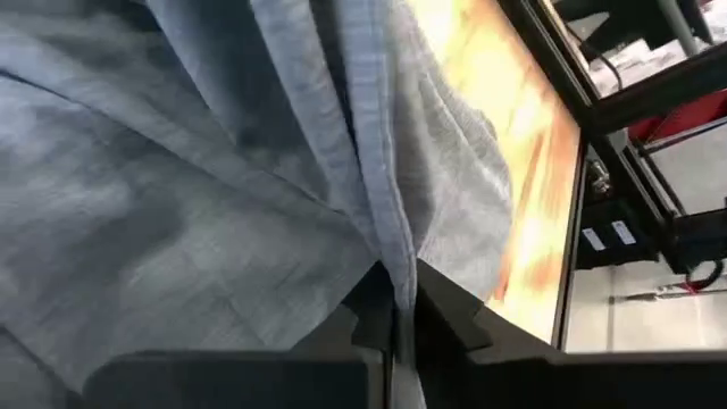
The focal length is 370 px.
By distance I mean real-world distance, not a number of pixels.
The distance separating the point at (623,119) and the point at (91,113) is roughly 505mm.
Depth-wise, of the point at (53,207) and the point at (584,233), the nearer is the point at (53,207).
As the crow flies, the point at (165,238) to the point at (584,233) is 574mm.
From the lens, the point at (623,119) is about 429mm away.
